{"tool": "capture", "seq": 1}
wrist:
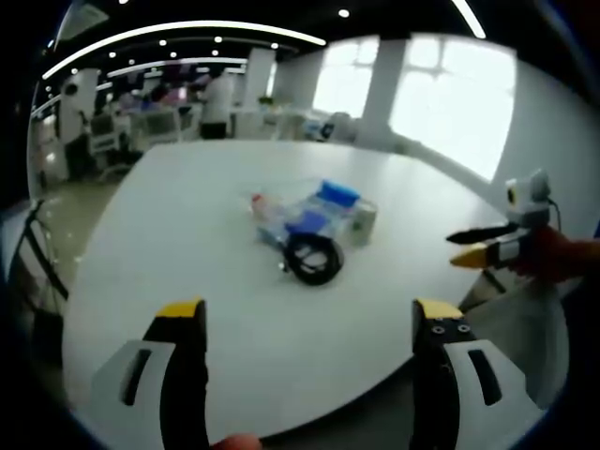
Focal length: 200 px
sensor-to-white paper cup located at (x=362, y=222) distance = 0.40 metres.
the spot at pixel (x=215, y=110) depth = 1.99 metres.
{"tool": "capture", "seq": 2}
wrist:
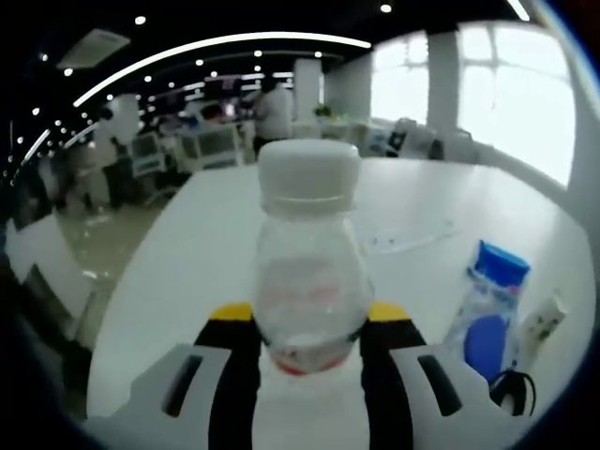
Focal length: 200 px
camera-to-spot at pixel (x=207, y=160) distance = 1.77 metres.
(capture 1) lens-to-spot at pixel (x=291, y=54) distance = 4.47 metres.
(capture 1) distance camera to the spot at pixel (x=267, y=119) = 2.76 metres.
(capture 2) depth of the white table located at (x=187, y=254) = 0.30 metres.
